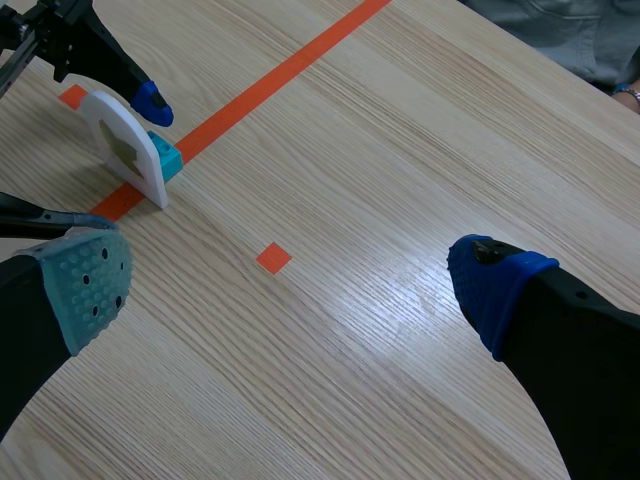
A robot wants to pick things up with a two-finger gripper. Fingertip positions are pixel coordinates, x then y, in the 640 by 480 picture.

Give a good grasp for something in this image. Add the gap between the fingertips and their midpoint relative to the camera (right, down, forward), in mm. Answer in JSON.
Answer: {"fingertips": [[111, 177], [131, 101]], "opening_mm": 62, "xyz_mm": [-136, -67, 259]}

